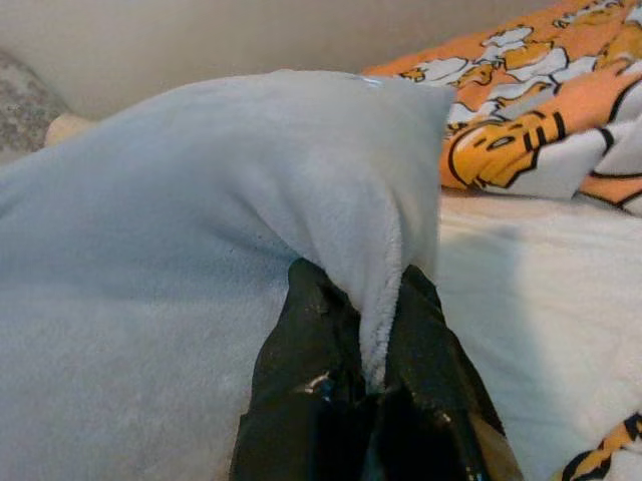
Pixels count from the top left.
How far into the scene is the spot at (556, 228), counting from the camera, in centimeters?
38.5 cm.

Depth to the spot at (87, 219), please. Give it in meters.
0.117 m.

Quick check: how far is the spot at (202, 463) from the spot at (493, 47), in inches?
40.5 in.

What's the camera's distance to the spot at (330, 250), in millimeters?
78 mm.

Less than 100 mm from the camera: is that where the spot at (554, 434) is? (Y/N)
N.

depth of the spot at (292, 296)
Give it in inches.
2.9 in.

